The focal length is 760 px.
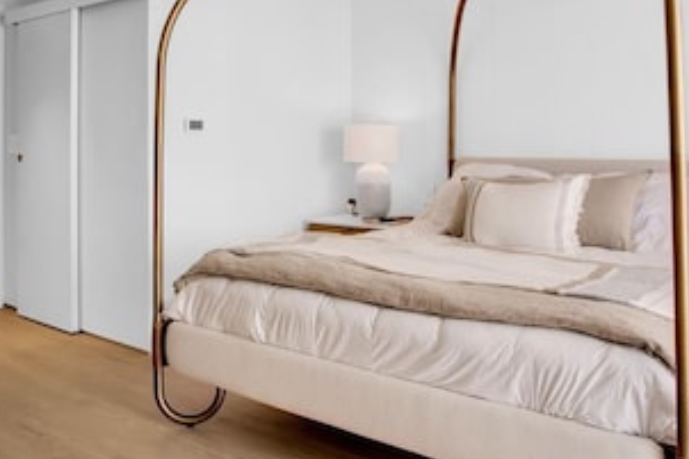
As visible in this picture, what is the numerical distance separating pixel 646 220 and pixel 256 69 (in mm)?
2531

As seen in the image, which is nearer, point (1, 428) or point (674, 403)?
point (674, 403)

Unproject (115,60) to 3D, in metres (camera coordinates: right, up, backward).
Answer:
(-1.33, 1.00, -4.47)

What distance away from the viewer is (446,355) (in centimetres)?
233

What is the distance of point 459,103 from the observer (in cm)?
472

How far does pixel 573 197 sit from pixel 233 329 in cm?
164

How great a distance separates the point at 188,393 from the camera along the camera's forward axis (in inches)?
146

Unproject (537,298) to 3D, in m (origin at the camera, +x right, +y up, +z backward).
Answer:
(0.59, -0.21, -2.31)

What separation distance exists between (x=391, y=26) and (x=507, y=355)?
11.0 feet

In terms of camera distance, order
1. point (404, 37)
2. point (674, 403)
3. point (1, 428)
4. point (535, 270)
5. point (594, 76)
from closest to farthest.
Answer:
point (674, 403) → point (535, 270) → point (1, 428) → point (594, 76) → point (404, 37)

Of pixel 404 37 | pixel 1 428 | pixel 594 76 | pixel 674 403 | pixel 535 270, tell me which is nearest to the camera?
pixel 674 403

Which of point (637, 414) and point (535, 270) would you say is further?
point (535, 270)

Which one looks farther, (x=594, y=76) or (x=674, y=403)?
(x=594, y=76)

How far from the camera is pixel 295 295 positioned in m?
2.81

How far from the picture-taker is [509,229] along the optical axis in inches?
134

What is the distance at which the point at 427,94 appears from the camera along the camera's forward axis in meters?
4.91

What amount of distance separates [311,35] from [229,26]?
71 centimetres

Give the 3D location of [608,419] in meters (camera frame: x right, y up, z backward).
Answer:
(0.69, -0.49, -1.98)

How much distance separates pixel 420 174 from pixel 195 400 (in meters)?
2.15

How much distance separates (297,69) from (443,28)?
3.30 feet

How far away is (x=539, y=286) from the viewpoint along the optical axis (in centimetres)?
249

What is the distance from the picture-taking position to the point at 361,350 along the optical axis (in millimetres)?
2554

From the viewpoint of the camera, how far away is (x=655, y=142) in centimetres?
390
